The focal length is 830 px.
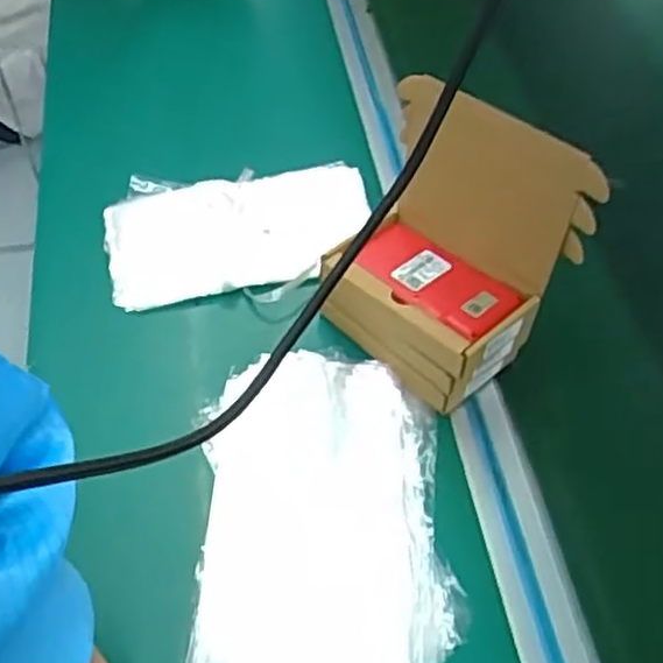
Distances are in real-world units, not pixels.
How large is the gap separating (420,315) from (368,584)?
0.176 meters

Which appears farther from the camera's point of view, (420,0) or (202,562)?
(420,0)

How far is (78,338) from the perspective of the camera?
63.8 cm

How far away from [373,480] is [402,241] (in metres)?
0.180

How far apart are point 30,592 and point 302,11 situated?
2.810 feet

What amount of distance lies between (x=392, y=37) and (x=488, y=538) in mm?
1012

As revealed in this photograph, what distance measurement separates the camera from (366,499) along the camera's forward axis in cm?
53.5

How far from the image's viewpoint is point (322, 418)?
1.867ft

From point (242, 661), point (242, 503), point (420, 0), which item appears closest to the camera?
point (242, 661)

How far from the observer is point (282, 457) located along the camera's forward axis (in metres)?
0.553

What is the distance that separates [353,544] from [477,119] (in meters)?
0.284

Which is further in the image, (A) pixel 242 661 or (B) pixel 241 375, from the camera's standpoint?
(B) pixel 241 375

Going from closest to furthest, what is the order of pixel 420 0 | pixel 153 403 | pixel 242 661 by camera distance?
1. pixel 242 661
2. pixel 153 403
3. pixel 420 0

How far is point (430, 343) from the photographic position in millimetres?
542

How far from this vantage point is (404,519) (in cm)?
52.8

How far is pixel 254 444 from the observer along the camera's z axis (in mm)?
557

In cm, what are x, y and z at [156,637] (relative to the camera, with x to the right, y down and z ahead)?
(-10.4, 18.3, 47.9)

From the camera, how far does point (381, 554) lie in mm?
511

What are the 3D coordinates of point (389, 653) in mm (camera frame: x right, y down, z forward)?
(34, 189, 476)

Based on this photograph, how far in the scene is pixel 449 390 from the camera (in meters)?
0.555

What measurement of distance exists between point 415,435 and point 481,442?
51 mm

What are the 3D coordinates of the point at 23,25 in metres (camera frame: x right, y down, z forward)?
(-0.502, -0.498, 1.361)
